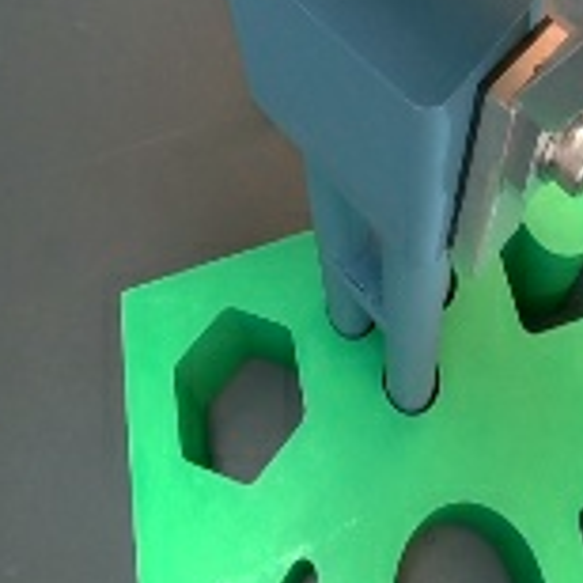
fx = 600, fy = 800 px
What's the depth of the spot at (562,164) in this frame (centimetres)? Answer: 10.6 centimetres
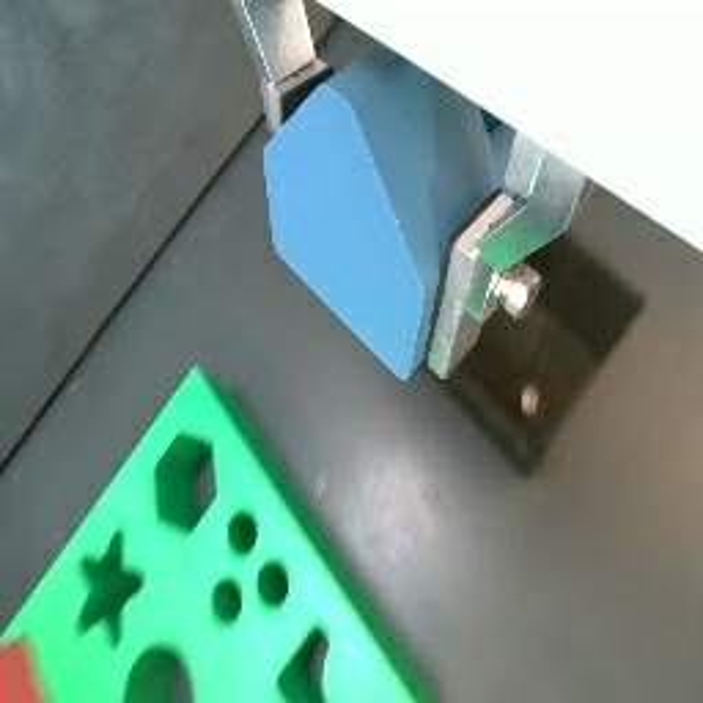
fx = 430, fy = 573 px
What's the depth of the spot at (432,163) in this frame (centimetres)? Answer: 12.0 centimetres
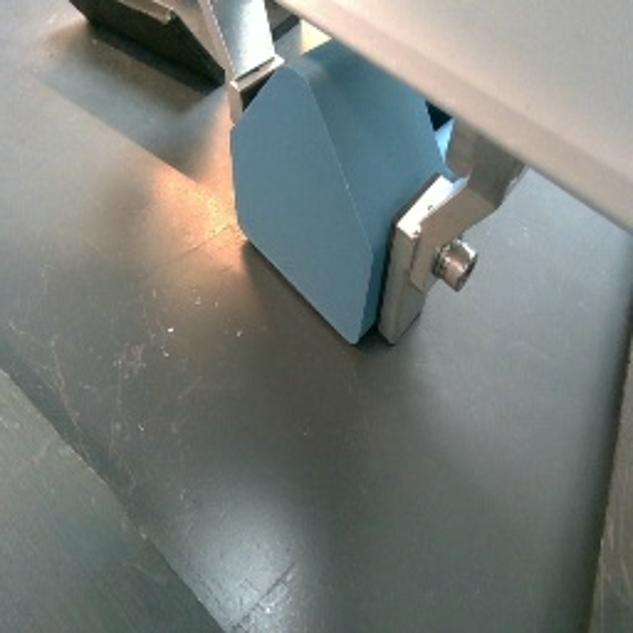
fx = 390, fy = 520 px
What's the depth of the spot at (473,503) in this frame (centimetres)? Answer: 10.7 centimetres
